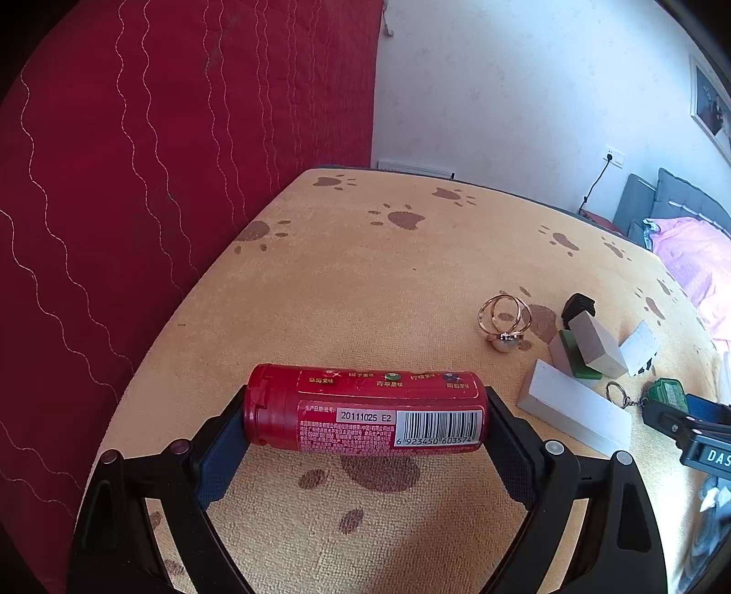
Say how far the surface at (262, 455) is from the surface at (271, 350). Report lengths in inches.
About 2.5 inches
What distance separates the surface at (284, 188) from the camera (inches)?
About 14.3 inches
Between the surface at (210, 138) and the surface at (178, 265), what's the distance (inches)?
About 4.6 inches
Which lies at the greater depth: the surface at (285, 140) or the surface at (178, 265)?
The surface at (285, 140)
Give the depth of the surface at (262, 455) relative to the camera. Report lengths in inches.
About 4.5 inches
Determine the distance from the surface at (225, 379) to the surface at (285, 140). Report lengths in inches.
About 13.7 inches
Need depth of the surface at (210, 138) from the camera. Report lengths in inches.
About 7.4 inches
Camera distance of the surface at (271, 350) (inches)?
About 6.3 inches
